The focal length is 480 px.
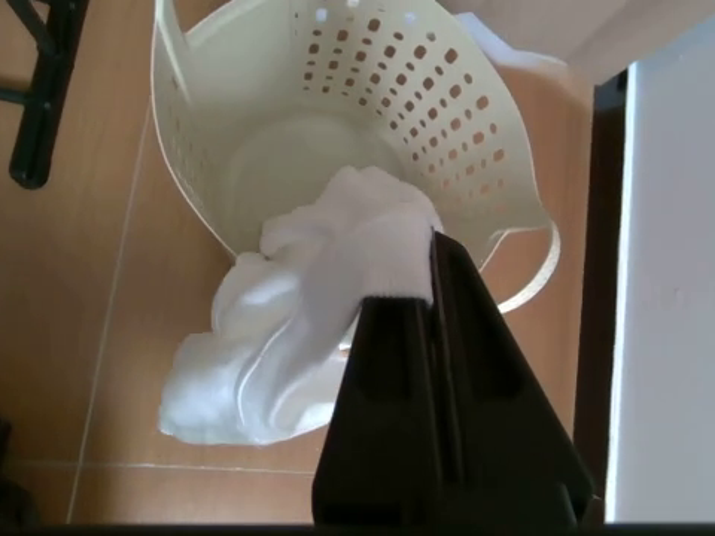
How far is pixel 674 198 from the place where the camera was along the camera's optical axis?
2.512 ft

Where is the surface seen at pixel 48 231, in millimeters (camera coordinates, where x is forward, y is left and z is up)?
(737, 456, 54)

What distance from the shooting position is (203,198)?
583 millimetres

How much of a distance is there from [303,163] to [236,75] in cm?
19.5

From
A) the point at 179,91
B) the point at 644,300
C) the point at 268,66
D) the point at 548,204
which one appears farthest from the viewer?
the point at 548,204

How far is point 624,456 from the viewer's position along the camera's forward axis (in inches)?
30.77

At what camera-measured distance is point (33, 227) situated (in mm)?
733

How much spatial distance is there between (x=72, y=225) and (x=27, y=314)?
0.143 meters

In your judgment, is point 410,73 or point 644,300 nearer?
point 410,73

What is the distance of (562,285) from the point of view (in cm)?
91.1

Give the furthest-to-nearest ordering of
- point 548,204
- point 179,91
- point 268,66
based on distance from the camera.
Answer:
point 548,204 > point 268,66 > point 179,91

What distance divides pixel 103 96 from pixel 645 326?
959 millimetres

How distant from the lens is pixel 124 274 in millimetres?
752

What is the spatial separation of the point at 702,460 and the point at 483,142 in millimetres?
548

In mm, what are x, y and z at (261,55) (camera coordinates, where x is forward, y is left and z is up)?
(636, 124, 278)

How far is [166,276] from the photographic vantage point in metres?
0.764

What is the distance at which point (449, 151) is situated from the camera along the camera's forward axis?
70.5 cm

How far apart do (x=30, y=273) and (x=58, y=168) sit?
0.161 metres

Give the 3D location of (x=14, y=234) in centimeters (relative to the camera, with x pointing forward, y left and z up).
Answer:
(72.7, 49.8, 4.9)

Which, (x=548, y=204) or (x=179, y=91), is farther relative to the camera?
(x=548, y=204)

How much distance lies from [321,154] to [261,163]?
98 mm

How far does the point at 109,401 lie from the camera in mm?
726

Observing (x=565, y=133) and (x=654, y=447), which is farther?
(x=565, y=133)
